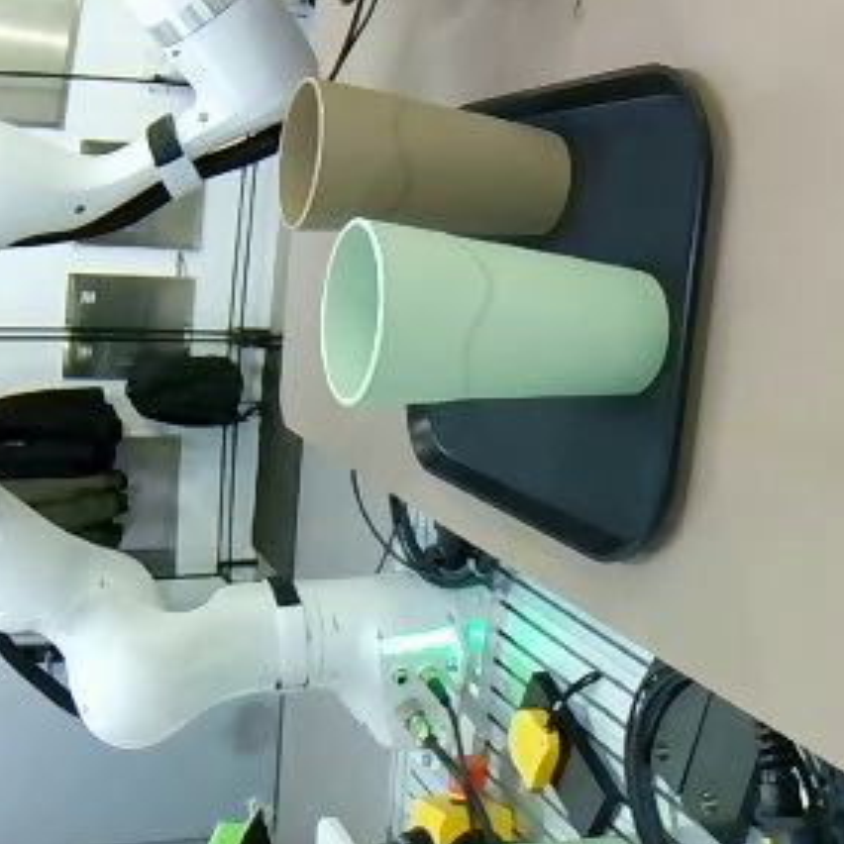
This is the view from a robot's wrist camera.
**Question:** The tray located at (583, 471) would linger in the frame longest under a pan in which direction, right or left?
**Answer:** right

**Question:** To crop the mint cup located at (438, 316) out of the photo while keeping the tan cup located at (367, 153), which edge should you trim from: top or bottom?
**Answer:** bottom

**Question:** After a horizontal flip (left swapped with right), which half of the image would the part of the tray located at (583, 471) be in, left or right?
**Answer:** left

